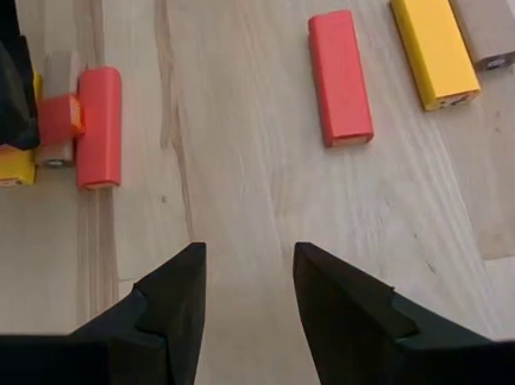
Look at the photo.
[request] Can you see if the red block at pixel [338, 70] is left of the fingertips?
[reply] no
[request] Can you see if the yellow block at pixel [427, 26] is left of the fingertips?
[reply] no
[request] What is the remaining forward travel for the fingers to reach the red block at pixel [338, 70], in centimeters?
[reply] The approach depth from the fingertips to the red block at pixel [338, 70] is about 12.0 centimeters.
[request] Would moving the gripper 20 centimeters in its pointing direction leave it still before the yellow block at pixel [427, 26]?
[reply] no
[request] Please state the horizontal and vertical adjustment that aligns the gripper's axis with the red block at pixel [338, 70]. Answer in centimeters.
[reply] In the gripper's own frame, pointing the fingers straight at the red block at pixel [338, 70] calls for a shift of 5.4 centimeters right and 4.3 centimeters up.
